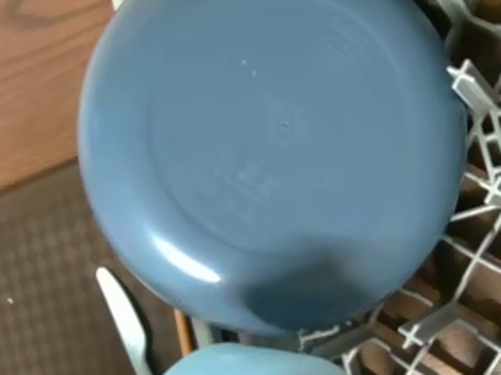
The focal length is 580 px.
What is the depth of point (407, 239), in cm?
26.7
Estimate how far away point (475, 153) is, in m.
0.323
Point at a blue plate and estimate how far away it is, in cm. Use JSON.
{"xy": [274, 114], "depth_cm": 25.3}
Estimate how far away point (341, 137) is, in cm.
25.7
